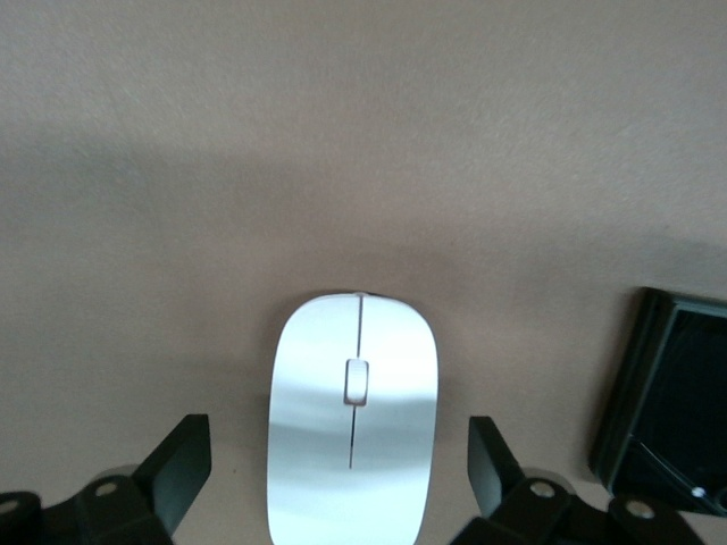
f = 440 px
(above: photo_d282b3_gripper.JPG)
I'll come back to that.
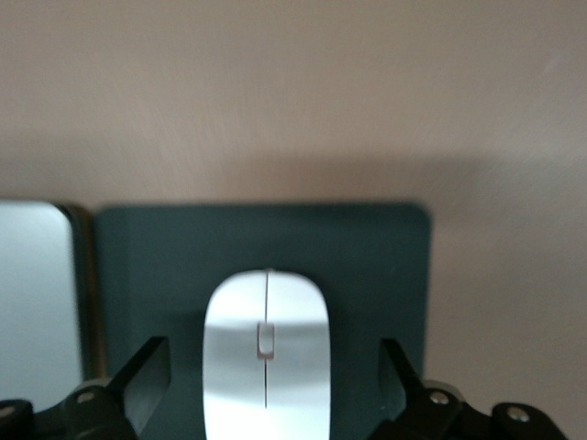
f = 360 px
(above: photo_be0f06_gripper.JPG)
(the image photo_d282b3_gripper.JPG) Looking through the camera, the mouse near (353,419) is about 14.1 centimetres away.
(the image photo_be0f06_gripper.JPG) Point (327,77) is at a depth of 15.7 centimetres.
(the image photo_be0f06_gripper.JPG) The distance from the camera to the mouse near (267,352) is 15.5 centimetres.
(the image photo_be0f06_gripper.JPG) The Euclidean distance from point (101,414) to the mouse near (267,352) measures 7.1 centimetres.
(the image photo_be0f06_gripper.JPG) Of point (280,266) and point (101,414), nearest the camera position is point (101,414).
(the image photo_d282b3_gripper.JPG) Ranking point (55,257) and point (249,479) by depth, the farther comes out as point (249,479).
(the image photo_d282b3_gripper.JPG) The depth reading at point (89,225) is 14.9 centimetres.
